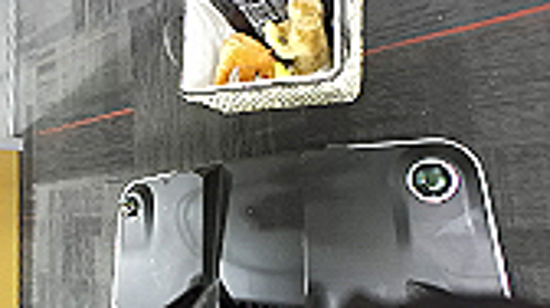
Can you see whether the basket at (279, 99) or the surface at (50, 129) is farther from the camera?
That's the surface at (50, 129).
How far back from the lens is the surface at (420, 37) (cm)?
62.2 cm from the camera.
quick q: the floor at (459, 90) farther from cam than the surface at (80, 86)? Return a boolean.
false
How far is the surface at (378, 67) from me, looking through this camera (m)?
That's 0.659 m.
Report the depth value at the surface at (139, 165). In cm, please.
Roughly 98.6 cm.
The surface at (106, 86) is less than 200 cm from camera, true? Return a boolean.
true
